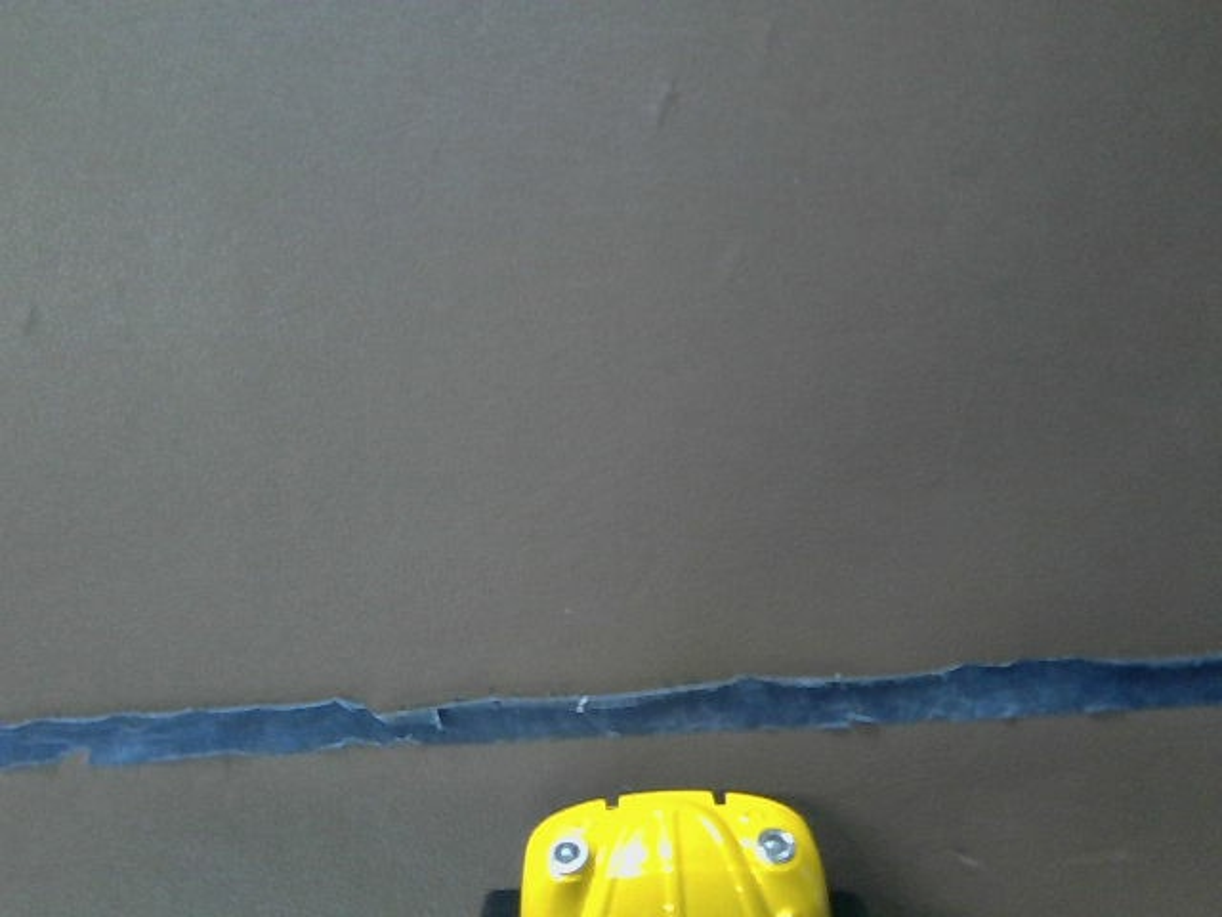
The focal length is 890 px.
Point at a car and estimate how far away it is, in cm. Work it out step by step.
Position in the image: (669, 851)
Edge pixels: (526, 853), (818, 853)
Span in the image = 818 − 526 = 292 px
Physical span ≈ 4.5 cm
Distance from the camera = focal length × physical span / span in the image = 890 × 4.5 / 292 = 13.7 cm
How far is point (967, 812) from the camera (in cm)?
15.1
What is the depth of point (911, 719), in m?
0.152
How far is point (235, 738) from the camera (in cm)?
16.2
